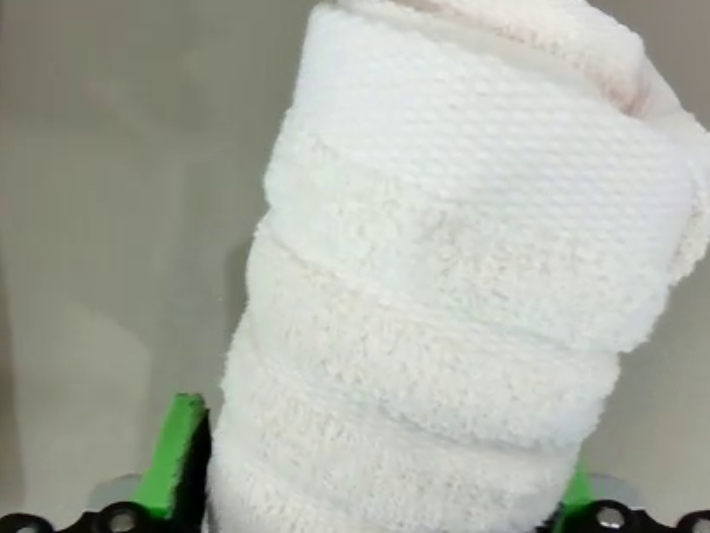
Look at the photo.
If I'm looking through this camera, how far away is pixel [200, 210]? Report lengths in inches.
6.3 in

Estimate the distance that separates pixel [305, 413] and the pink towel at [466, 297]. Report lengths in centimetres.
3.0 cm

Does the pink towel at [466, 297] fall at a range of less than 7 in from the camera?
Yes

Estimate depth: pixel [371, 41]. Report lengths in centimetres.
8.1 cm

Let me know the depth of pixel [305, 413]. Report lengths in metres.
0.094 m

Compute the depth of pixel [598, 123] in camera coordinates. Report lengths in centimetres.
7.7 cm

